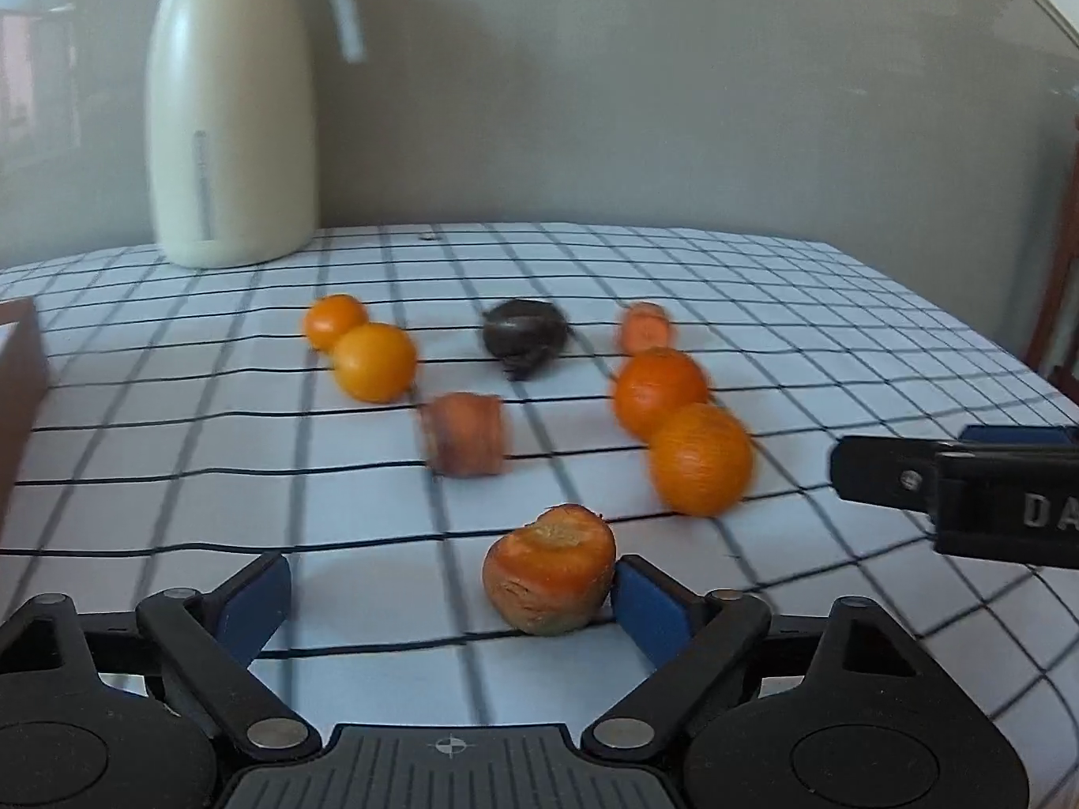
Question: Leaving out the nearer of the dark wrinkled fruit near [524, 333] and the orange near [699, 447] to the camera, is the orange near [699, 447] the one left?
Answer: no

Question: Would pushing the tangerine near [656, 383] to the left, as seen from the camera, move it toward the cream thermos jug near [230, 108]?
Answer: yes

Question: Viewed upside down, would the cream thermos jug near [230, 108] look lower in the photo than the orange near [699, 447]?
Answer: yes

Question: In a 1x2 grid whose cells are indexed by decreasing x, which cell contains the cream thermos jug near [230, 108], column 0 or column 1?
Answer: column 1

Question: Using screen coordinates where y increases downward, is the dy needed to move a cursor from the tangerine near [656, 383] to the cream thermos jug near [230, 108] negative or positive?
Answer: negative

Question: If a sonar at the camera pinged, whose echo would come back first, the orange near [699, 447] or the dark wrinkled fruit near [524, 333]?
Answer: the orange

